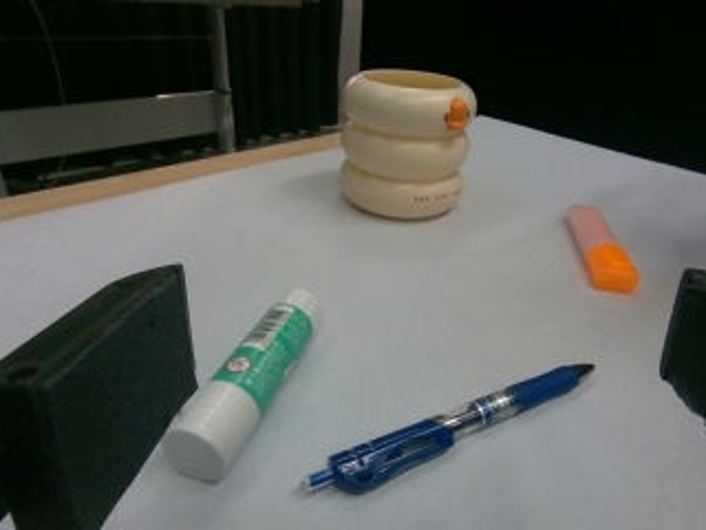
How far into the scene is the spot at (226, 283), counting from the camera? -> Approx. 29.1 cm.
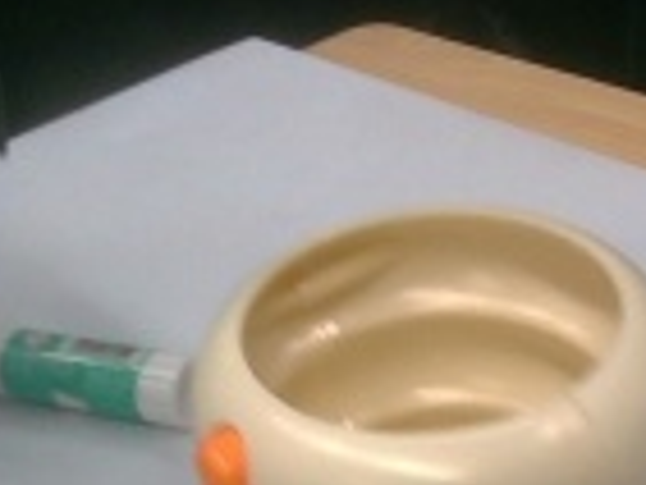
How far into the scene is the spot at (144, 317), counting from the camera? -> Approx. 39.4 cm.
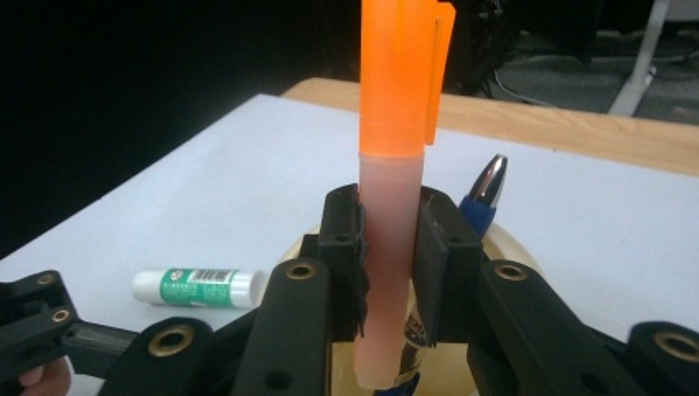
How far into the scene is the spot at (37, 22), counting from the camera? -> Approx. 67.6 cm.
